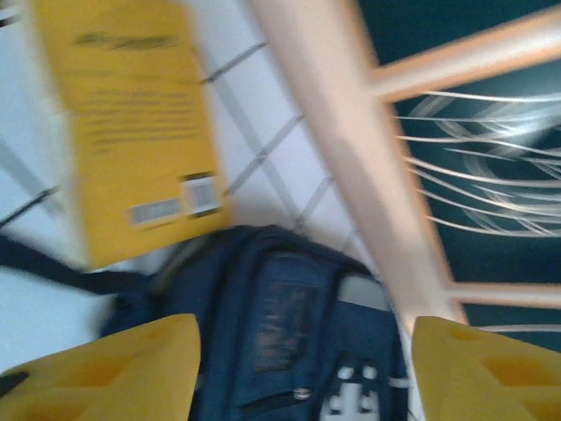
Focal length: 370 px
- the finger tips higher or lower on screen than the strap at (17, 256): Lower
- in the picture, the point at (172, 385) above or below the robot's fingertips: Below
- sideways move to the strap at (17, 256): Left 7 inches
